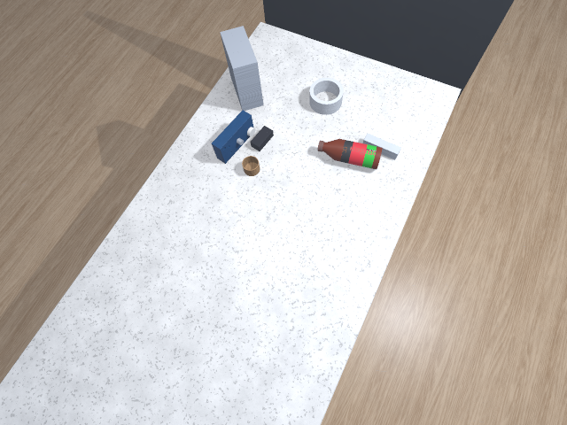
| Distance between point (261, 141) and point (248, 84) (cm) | 15.9 cm |
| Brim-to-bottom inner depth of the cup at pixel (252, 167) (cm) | 3.1 cm |
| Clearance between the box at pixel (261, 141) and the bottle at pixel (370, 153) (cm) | 13.9 cm |
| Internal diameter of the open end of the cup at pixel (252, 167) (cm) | 4.3 cm |
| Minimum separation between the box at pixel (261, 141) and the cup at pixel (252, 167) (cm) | 3.7 cm |
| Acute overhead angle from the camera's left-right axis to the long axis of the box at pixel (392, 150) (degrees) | 29 degrees |
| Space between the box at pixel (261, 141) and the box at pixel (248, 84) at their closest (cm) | 8.9 cm |
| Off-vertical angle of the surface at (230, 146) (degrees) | 0 degrees |
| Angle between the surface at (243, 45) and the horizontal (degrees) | 0 degrees |
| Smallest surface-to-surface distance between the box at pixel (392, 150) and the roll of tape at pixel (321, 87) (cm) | 12.7 cm |
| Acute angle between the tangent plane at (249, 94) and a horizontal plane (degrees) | 90 degrees |
